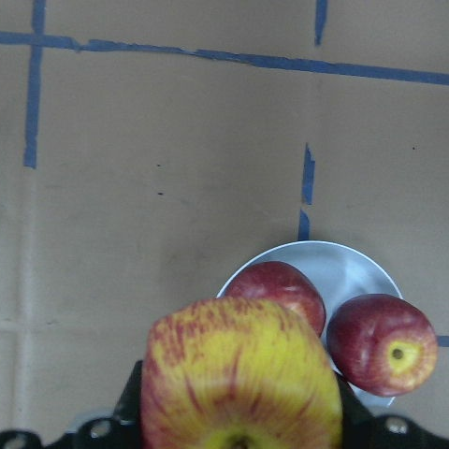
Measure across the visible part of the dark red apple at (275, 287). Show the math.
Real span: about 6.8 cm
Edge pixels: (239, 272), (325, 308)
Span in pixels = sqrt((325 - 239)^2 + (308 - 272)^2) = 93 px
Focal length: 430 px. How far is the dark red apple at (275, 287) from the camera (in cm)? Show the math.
Depth = focal length * real span / span in pixels = 430 * 6.8 / 93 = 31.4 cm
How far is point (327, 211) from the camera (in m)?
0.38
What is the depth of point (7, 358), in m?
0.37
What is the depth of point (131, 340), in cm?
37.5
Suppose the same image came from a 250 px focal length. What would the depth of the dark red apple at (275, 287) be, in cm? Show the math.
Depth = focal length * real span / span in pixels = 250 * 6.8 / 93 = 18.3 cm
